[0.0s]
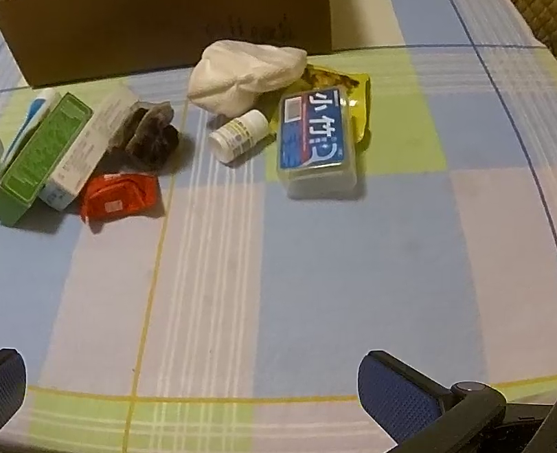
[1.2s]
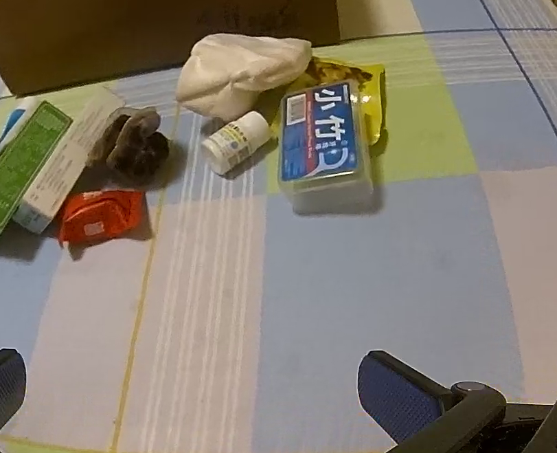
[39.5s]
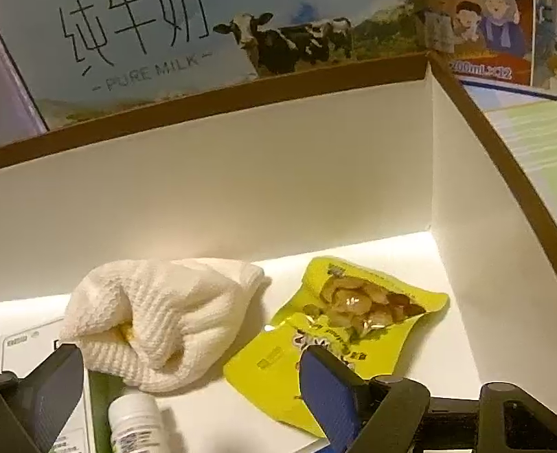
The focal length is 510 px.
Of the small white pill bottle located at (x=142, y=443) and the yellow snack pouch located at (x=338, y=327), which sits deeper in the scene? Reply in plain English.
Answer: The farther one is the yellow snack pouch.
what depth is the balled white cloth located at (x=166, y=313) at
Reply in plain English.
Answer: About 9.2 in from the camera.
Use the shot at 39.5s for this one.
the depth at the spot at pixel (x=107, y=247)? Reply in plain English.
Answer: Estimated at 11.4 in.
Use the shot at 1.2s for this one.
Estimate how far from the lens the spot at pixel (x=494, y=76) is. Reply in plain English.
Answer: Roughly 15.6 in.
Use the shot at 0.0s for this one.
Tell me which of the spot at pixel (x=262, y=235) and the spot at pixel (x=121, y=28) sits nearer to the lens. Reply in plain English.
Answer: The spot at pixel (x=262, y=235) is in front.
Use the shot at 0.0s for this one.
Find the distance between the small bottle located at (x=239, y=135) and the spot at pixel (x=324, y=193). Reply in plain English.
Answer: Around 3.2 in, point to point.
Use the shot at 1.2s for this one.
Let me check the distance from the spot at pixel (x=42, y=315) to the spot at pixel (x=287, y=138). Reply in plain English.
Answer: It's about 8.0 in.
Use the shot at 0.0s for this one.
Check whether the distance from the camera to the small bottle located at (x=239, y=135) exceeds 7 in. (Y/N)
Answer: Y.
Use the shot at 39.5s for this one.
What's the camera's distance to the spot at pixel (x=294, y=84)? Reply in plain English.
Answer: Around 9.1 in.
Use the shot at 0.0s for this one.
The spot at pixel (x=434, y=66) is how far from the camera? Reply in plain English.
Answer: Around 19.0 in.
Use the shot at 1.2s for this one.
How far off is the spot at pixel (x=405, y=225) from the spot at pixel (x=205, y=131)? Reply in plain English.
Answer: I get 7.0 in.
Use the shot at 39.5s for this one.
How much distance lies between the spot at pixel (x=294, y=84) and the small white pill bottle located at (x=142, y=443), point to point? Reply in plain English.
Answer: 7.1 in
